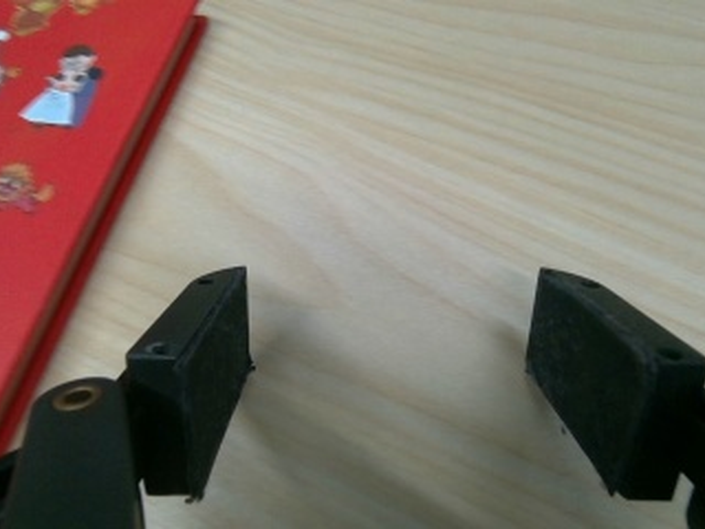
- point (228, 181)–point (64, 131) distance (m): 0.044
- d(point (14, 190), point (9, 336)) (m): 0.038
- front-most of point (181, 371), point (9, 336): point (181, 371)
